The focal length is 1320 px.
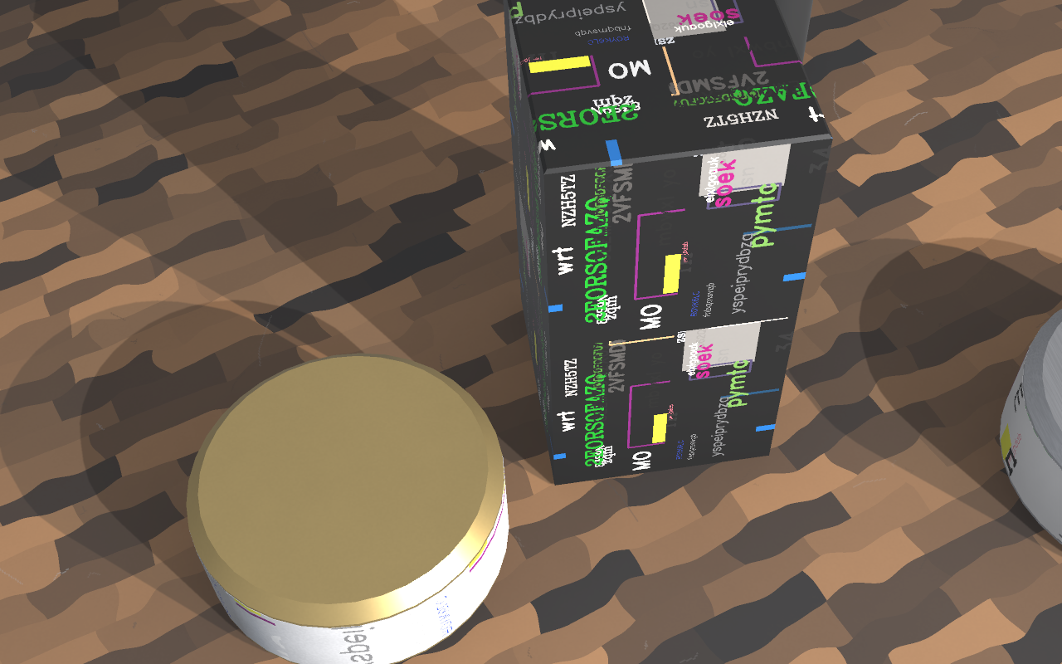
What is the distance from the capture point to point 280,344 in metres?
0.423

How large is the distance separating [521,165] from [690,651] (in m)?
0.137

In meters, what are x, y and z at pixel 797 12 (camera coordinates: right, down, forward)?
(0.092, -0.111, 0.459)

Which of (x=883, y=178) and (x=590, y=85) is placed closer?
(x=590, y=85)

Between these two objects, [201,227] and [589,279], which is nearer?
[589,279]

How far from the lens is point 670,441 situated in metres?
0.377

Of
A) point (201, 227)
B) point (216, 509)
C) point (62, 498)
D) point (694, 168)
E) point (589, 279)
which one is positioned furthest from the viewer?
point (201, 227)

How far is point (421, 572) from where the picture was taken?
333 millimetres

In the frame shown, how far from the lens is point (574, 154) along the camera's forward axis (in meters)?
0.288

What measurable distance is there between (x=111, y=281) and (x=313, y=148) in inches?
3.41

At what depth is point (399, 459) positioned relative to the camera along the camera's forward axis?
0.353m

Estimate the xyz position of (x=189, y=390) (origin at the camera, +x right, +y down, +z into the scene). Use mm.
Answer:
(-107, 18, 413)

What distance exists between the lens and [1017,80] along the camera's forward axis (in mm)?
488

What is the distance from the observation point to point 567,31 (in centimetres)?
31.4

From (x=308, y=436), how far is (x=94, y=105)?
205 mm

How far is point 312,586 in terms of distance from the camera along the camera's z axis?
331 mm

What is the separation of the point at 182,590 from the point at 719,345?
0.164 metres
